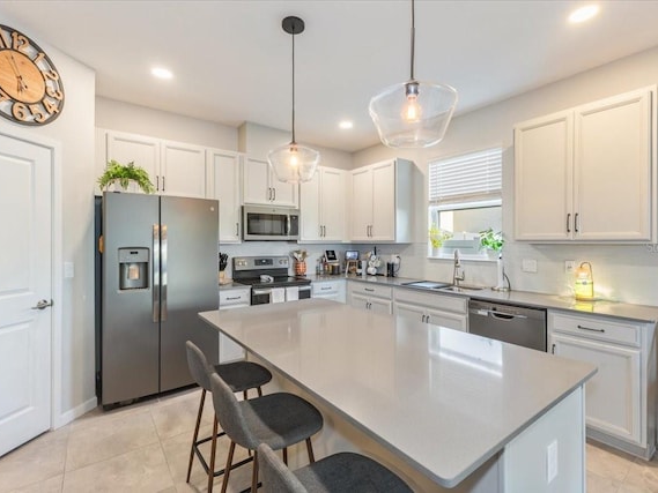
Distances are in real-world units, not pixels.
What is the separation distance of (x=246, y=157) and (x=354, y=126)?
1.37 m

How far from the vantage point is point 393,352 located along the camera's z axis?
60.6 inches

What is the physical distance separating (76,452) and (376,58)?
3562 millimetres

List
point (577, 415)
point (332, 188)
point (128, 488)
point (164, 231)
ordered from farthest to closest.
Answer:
point (332, 188) > point (164, 231) > point (128, 488) > point (577, 415)

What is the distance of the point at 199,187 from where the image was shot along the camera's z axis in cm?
372

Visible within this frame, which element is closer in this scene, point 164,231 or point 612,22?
point 612,22

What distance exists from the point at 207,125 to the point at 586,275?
415cm

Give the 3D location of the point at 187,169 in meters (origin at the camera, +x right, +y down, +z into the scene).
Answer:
(-1.52, -0.84, 3.66)

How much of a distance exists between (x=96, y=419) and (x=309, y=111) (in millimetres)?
3468

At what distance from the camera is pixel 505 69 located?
2.80m

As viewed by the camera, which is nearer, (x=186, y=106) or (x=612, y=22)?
(x=612, y=22)

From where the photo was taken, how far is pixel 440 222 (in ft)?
13.4

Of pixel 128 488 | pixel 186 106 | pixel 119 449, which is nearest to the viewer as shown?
pixel 128 488

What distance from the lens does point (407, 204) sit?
14.0 feet

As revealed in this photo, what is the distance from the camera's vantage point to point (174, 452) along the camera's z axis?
2289 mm

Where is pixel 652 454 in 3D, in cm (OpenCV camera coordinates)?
(213, 137, 218)

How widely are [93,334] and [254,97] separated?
103 inches

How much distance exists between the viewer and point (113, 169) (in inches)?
114

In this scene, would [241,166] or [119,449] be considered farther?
[241,166]

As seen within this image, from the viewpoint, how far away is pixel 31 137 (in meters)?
2.40

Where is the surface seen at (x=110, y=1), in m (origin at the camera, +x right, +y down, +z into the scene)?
(-1.34, -1.51, 2.09)

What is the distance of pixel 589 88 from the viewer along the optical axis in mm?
2775

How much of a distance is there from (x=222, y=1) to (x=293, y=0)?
434mm
